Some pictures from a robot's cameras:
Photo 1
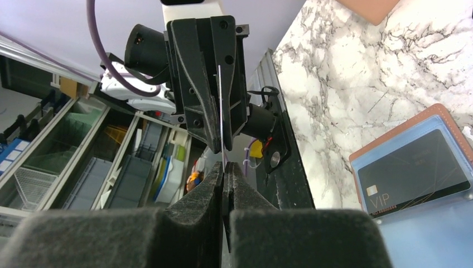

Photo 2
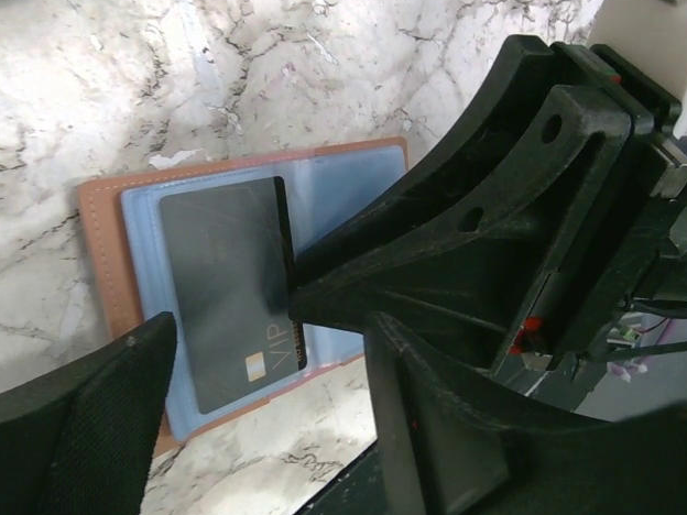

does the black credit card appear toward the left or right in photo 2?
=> Left
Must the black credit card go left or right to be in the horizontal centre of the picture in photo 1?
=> Left
